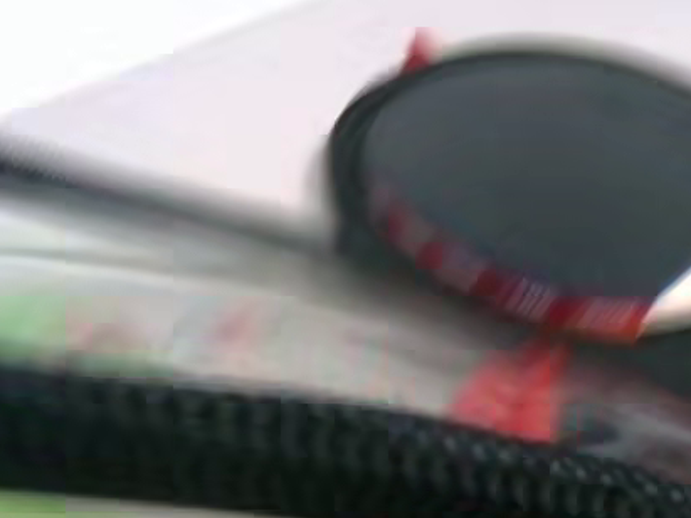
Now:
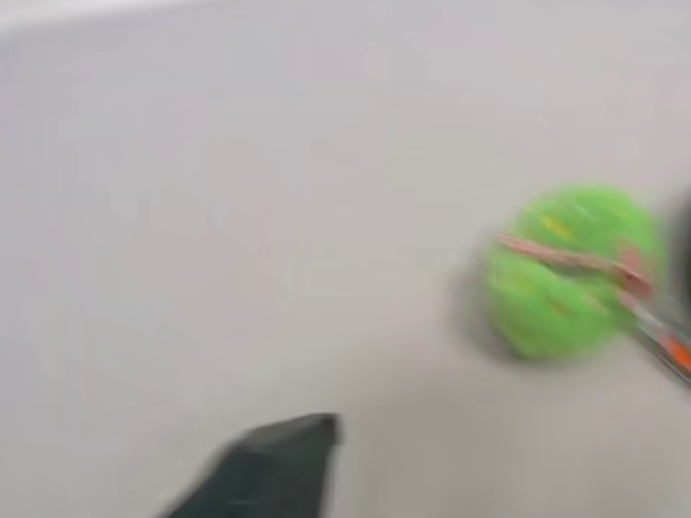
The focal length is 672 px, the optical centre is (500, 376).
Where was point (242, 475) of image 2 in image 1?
on the gripper
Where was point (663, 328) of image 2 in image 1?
out of view
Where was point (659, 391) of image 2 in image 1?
out of view
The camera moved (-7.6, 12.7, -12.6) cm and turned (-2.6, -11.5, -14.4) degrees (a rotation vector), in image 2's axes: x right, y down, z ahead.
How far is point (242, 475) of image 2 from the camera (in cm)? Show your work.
Same point in image 1: it moves with the camera, so can't triangulate
Depth by eye ≈ 7.5 cm
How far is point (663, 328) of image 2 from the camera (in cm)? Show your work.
Same point in image 1: out of view, so can't triangulate
Depth by eye ≈ 22.8 cm
